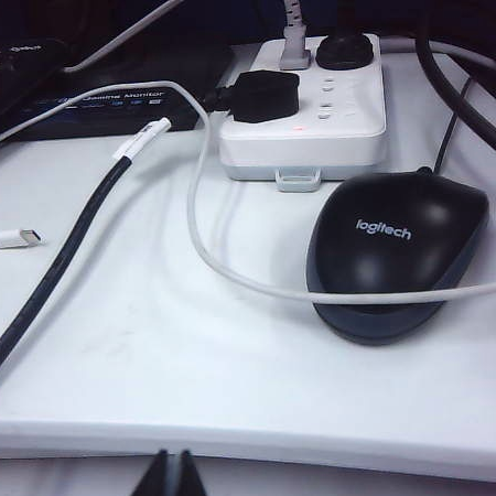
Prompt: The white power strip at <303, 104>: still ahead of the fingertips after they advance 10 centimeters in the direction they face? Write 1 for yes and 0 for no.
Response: 1

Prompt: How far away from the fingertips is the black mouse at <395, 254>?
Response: Close to 11.4 centimeters.

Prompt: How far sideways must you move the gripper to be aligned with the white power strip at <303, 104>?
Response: 5.3 centimeters to the right, more or less.

